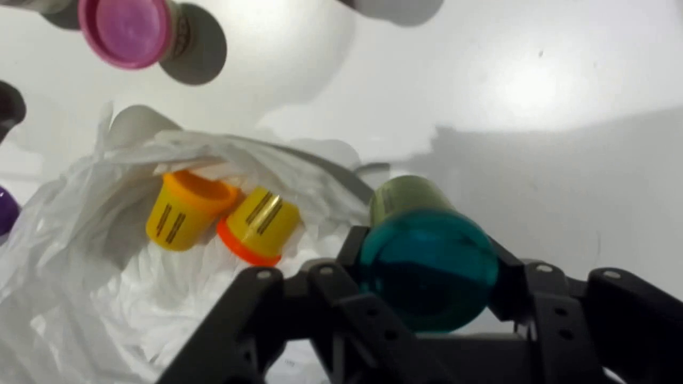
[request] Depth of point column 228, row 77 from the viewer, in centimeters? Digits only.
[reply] 27.5
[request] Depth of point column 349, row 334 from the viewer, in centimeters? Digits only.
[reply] 9.1
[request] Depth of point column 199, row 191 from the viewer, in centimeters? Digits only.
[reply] 25.6
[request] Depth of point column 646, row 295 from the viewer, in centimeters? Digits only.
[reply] 10.9
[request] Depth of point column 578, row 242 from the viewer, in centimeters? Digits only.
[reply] 29.0
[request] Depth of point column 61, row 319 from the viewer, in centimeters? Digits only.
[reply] 29.1
